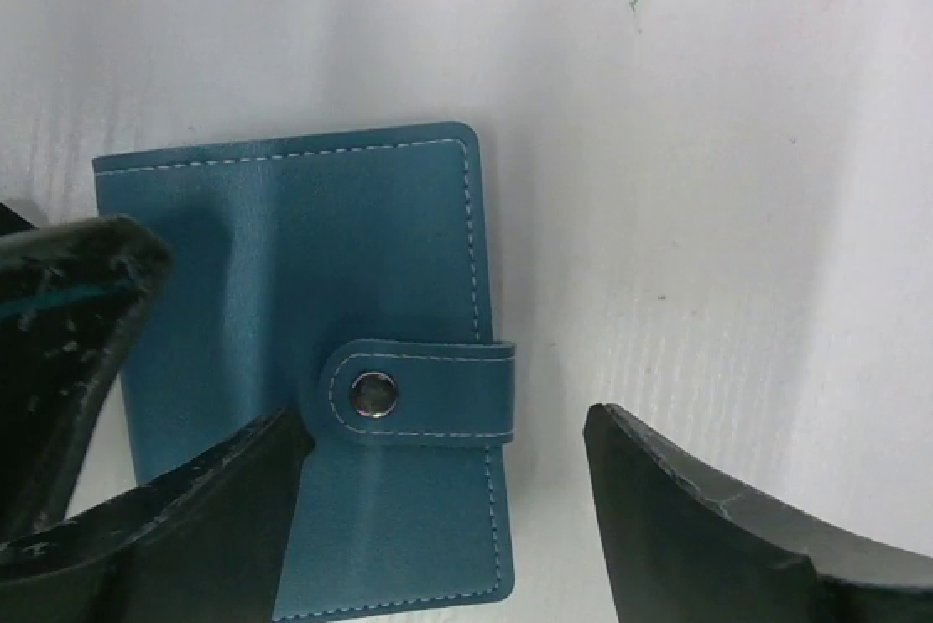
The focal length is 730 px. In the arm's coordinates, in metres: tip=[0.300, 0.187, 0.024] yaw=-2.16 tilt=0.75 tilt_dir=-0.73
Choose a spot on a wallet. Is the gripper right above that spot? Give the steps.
Wallet: at (323, 318)
Going straight down, the gripper lands at: (438, 418)
Error right in the image ~ -0.022 m
Error up in the image ~ 0.021 m
Image right, in the arm's axes = (cos(yaw), sin(yaw)) = (cos(-2.16), sin(-2.16)) = (-0.556, -0.831)
Image up, in the arm's axes = (-sin(yaw), cos(yaw)) = (0.831, -0.556)
Move = error right * image right + error up * image up = -0.022 * (-0.556, -0.831) + 0.021 * (0.831, -0.556) = (0.030, 0.007) m
New position = tip + move = (0.300, 0.187) + (0.030, 0.007) = (0.330, 0.194) m
Length of the move = sqrt(0.030**2 + 0.007**2) = 0.031 m
Lined up (within 0.02 m)? 0.031 >= 0.02, so no
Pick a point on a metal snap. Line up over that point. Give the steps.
Metal snap: at (373, 388)
Going straight down, the gripper lands at: (438, 418)
Error right in the image ~ -0.013 m
Error up in the image ~ 0.007 m
Image right, in the arm's axes = (cos(yaw), sin(yaw)) = (cos(-2.16), sin(-2.16)) = (-0.556, -0.831)
Image up, in the arm's axes = (-sin(yaw), cos(yaw)) = (0.831, -0.556)
Move = error right * image right + error up * image up = -0.013 * (-0.556, -0.831) + 0.007 * (0.831, -0.556) = (0.013, 0.007) m
New position = tip + move = (0.300, 0.187) + (0.013, 0.007) = (0.313, 0.194) m
Length of the move = sqrt(0.013**2 + 0.007**2) = 0.015 m
Already lined up (within 0.02 m)? 0.015 < 0.02, so yes
